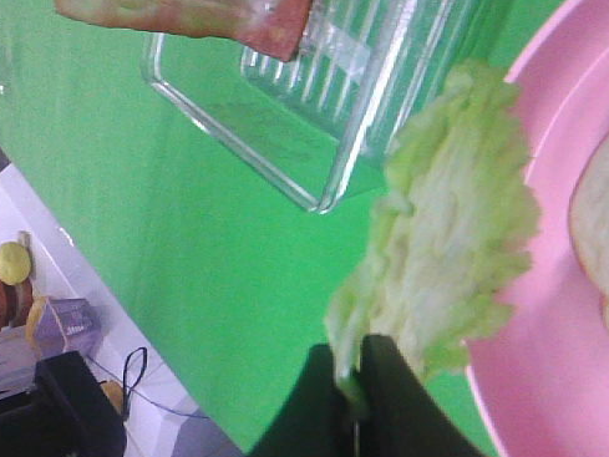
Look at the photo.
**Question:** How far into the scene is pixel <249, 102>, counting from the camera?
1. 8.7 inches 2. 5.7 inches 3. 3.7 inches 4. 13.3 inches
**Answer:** 4

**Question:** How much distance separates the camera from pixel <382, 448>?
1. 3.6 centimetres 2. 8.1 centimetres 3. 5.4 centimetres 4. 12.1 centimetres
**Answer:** 2

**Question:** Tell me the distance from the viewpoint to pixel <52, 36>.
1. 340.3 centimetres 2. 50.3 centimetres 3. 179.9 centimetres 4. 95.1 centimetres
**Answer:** 2

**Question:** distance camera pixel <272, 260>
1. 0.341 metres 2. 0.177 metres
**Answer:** 1

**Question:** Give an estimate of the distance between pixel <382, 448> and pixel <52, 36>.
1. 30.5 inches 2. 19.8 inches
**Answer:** 2

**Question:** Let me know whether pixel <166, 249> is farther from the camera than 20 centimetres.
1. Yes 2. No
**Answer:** 1

